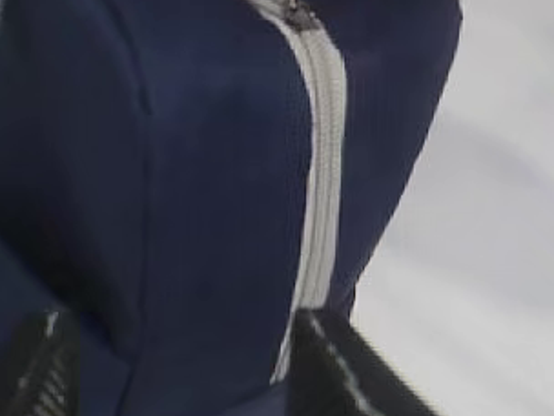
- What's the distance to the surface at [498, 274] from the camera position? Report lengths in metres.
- 0.502 m
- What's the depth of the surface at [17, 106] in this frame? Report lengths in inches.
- 8.6 in
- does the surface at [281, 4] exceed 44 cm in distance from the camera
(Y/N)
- N
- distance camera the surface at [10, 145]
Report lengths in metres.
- 0.228 m
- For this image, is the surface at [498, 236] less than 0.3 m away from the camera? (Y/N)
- N
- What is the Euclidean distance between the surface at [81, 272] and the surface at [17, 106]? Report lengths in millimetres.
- 46 mm
